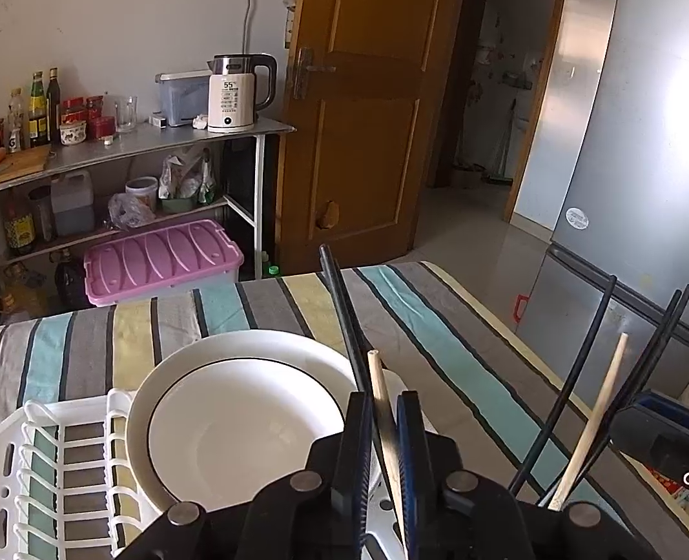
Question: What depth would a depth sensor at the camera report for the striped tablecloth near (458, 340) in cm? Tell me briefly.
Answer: Around 42 centimetres.

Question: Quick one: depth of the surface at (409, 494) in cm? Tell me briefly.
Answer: Depth: 7 centimetres.

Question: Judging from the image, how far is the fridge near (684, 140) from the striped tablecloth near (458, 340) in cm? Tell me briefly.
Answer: Around 66 centimetres, point to point.

